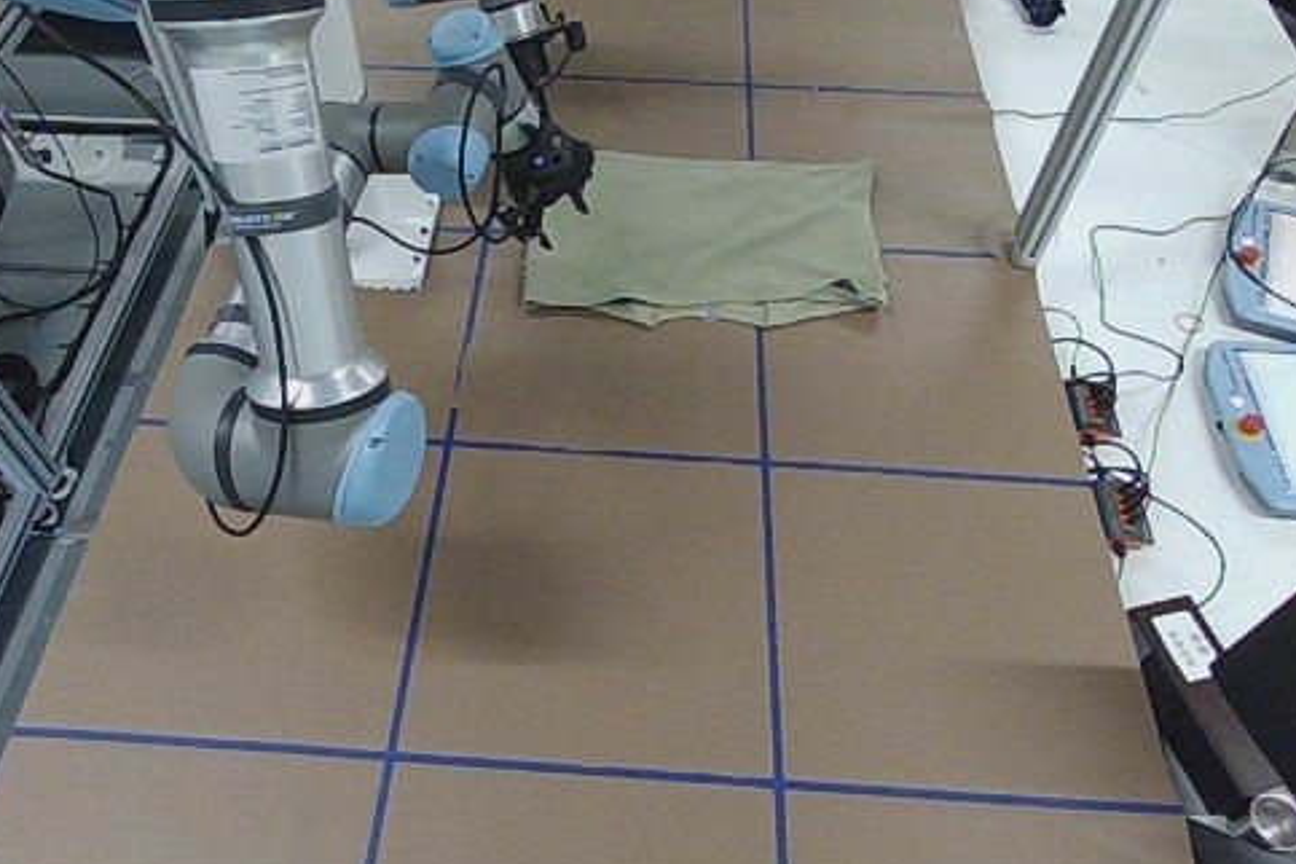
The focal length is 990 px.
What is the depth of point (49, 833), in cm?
97.6
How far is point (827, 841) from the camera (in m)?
0.970
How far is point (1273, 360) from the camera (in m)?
1.443
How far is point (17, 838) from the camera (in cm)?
97.3
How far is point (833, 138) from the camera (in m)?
1.615
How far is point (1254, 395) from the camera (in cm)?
139.7
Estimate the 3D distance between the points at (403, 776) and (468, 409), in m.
0.480
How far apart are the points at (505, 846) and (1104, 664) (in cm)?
67.1
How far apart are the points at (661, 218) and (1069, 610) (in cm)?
77.5
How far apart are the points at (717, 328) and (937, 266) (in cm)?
35.4
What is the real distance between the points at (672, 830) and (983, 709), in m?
0.359
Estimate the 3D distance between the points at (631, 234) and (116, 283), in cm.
156.3
